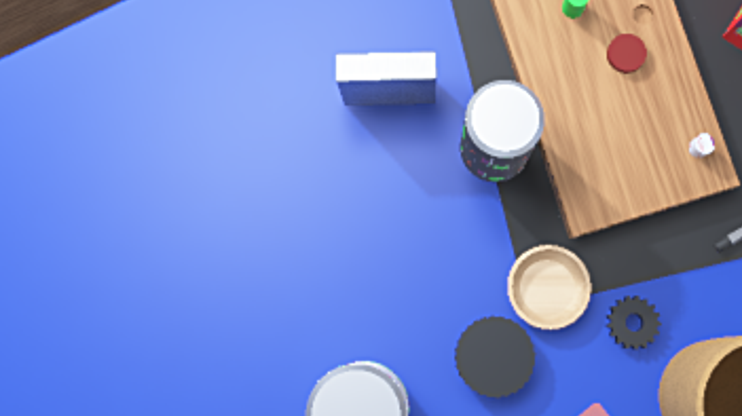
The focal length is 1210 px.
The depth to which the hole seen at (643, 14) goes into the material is 0.7 cm.
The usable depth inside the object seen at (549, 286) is 1.3 cm.
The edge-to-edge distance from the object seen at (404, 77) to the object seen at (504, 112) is 3.2 cm.
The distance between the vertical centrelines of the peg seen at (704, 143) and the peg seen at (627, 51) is 9.0 cm.
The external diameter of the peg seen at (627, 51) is 2.9 cm.
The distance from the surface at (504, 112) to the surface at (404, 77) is 8.7 cm.
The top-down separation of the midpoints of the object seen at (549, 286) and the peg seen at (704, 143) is 15.5 cm.
